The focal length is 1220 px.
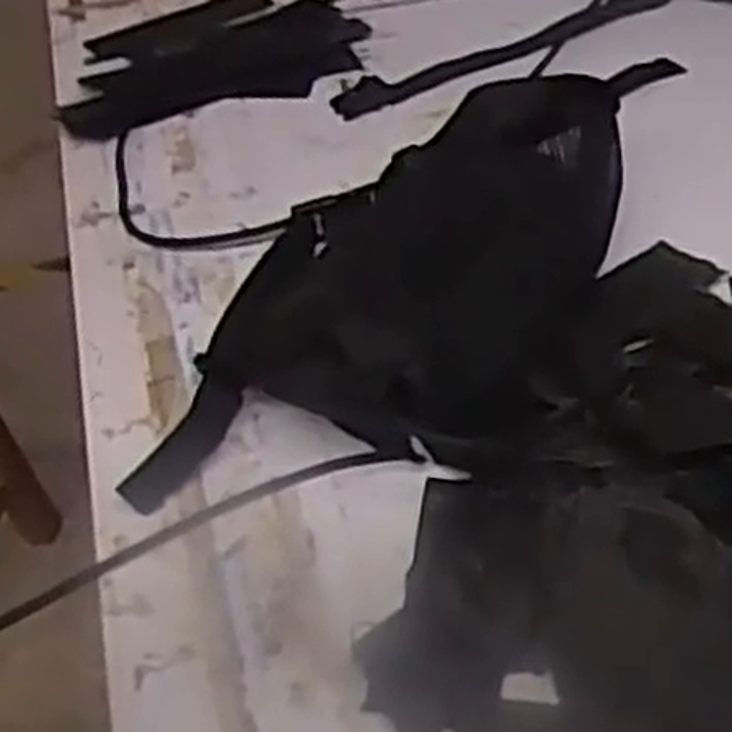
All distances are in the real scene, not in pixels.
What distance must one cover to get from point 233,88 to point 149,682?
0.520m

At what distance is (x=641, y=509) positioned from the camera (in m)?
0.508

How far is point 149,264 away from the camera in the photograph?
0.745 metres

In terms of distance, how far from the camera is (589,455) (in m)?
0.547

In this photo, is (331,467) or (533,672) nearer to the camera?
(533,672)

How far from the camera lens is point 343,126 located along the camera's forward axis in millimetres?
851

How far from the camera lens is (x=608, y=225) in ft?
2.271

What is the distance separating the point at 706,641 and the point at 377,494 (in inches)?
7.00

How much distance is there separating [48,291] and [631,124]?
1525 mm

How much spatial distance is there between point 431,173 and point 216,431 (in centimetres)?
23.2

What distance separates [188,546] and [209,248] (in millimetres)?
231

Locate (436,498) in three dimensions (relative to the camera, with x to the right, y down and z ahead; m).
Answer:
(0.032, 0.059, 0.550)

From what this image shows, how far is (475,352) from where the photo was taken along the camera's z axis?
59.9 centimetres

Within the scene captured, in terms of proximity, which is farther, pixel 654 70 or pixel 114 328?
pixel 654 70

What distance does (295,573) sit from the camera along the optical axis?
551mm

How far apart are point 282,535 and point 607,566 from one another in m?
0.156

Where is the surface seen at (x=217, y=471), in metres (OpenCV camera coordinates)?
(-0.072, 0.051, 0.613)

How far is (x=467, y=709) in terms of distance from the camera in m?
0.477

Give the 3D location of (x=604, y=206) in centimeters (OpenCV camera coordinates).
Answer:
(13.9, -9.3, 69.4)

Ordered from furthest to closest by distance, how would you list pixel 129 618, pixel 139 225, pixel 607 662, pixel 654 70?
pixel 654 70 → pixel 139 225 → pixel 129 618 → pixel 607 662

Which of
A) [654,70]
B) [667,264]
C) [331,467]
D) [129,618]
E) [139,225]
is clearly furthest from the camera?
[654,70]

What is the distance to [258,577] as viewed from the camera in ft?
1.808

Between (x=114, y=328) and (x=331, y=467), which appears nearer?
(x=331, y=467)
